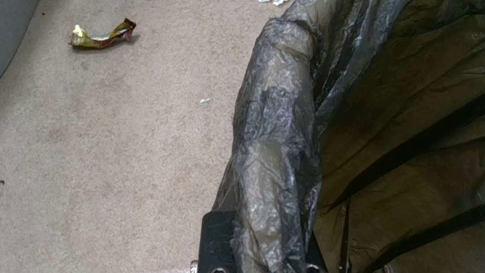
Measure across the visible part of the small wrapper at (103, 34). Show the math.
Real size ≈ 16.5 cm
Endpoints: (71, 38), (131, 31)
Apparent size = √((131 - 71)² + (38 - 31)²) = 60 px
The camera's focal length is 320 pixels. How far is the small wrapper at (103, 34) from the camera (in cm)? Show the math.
Depth = focal length × real size / apparent size = 320 × 16.5 / 60 = 88.0 cm
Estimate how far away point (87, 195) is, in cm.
63.4
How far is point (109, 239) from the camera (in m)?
0.577
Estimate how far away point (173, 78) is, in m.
0.808
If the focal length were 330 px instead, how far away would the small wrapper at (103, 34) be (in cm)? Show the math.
Depth = focal length × real size / apparent size = 330 × 16.5 / 60 = 90.8 cm
